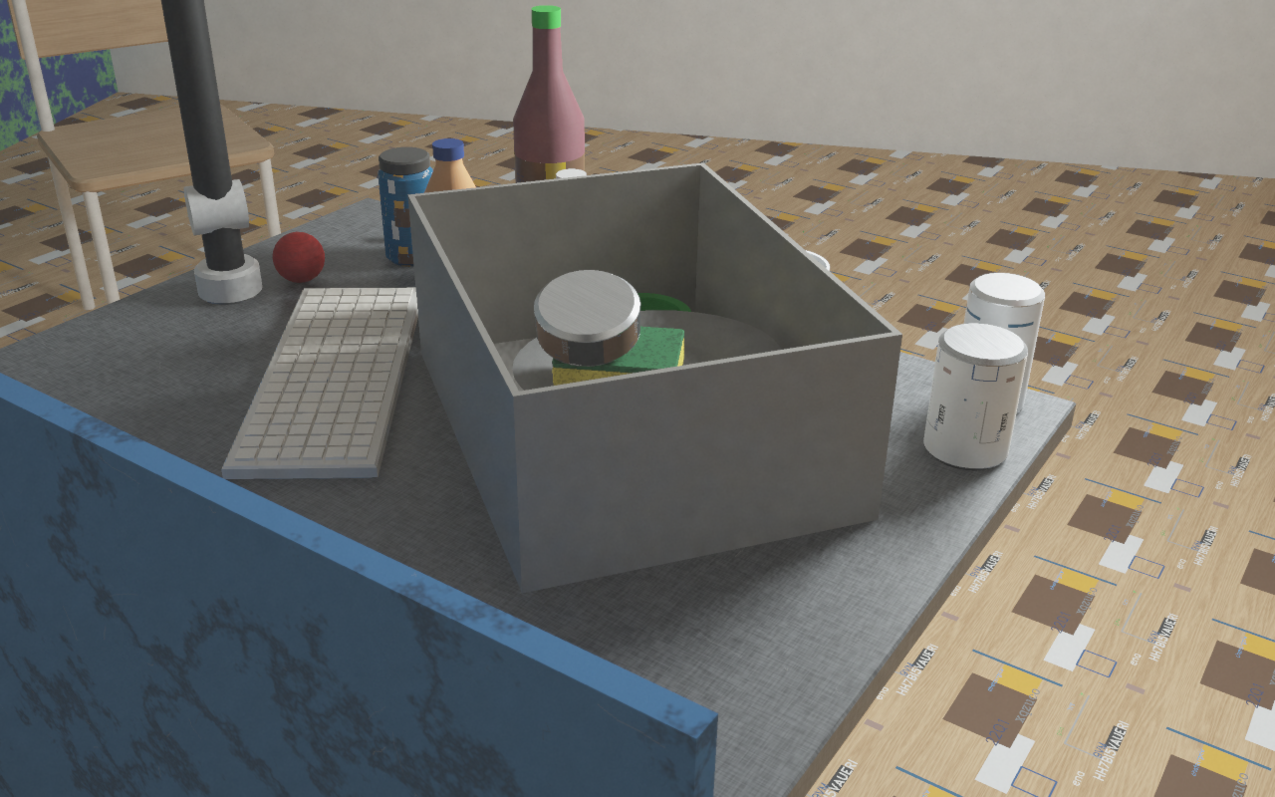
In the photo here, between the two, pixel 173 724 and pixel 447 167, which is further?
pixel 447 167

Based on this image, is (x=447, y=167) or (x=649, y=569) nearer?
(x=649, y=569)

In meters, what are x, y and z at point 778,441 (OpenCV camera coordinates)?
(0.107, 0.033, 0.943)

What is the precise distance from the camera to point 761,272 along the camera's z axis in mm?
1151

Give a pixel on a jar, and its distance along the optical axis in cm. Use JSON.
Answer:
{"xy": [394, 190], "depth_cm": 139.2}

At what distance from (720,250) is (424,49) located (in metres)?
3.469

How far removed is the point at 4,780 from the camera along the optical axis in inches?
46.73

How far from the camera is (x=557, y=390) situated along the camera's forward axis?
2.805 feet

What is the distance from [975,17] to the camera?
13.124 feet

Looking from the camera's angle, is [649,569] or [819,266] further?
[819,266]

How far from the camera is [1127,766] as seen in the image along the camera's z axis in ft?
6.048

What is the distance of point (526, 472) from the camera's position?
0.880 m

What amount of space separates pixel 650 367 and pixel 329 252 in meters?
0.633

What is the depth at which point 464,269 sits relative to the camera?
4.010ft

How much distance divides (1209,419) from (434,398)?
2.108 meters

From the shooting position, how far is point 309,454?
106.1 centimetres

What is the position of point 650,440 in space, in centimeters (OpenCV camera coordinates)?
(1.0, 3.1, 90.3)

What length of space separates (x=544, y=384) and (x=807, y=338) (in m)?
0.234
